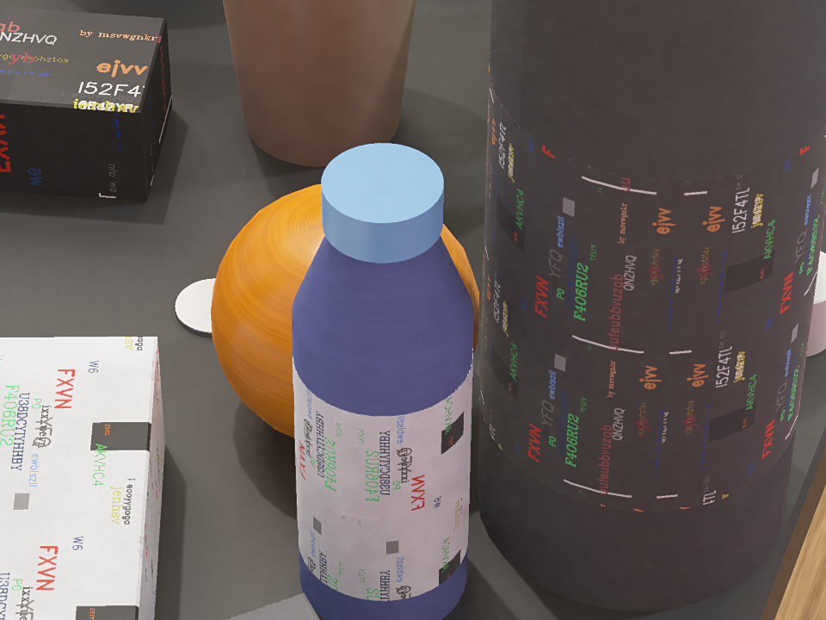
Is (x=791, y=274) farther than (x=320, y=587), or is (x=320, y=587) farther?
(x=320, y=587)

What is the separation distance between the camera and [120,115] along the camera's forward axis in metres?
0.903

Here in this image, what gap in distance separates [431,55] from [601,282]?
0.273 m

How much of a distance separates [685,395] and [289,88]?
22.0 cm

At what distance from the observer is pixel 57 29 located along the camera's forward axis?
93.1 centimetres

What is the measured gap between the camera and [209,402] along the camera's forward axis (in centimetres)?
86.2

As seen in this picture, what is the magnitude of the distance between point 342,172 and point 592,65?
0.074 meters

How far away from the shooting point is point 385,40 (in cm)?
91.0

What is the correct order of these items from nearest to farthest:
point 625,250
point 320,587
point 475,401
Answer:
1. point 625,250
2. point 320,587
3. point 475,401

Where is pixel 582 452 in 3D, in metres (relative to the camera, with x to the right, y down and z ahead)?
(0.044, 0.037, 0.767)

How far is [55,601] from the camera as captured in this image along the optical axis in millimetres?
748

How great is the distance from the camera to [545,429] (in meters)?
0.769

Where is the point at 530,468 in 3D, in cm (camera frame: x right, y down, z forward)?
(3.1, 4.2, 78.4)

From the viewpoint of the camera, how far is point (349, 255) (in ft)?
2.347

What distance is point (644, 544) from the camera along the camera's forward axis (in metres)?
0.786

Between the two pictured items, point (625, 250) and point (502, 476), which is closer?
point (625, 250)

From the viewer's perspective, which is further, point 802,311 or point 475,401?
point 475,401

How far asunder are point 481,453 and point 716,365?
0.095m

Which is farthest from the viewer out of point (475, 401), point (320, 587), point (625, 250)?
point (475, 401)

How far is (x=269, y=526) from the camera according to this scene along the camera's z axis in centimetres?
82.6

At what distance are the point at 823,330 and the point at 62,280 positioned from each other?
9.15 inches

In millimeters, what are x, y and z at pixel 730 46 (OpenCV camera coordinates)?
(73, -60, 671)
